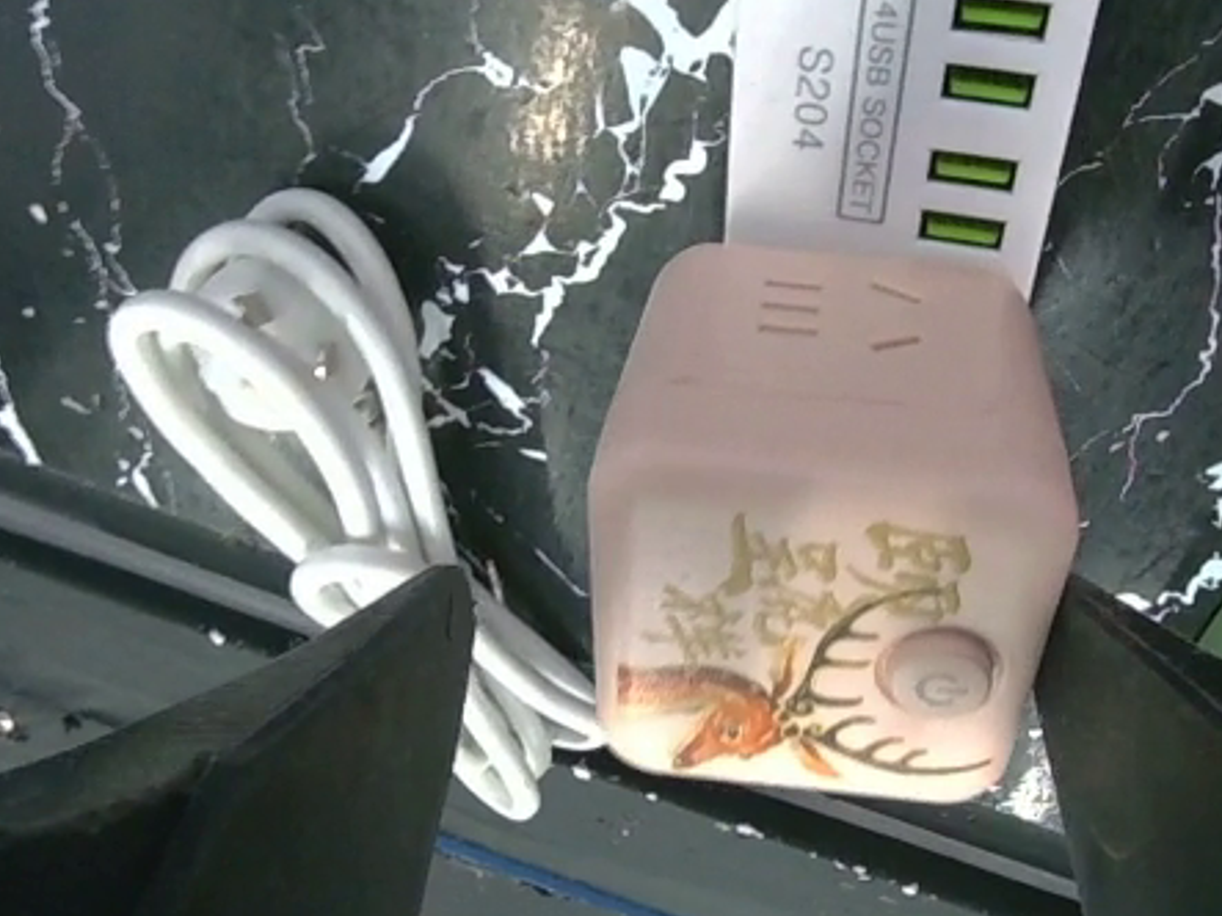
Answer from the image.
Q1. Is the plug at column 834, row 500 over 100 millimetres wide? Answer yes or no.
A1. No

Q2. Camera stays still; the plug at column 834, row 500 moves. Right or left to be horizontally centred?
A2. Left

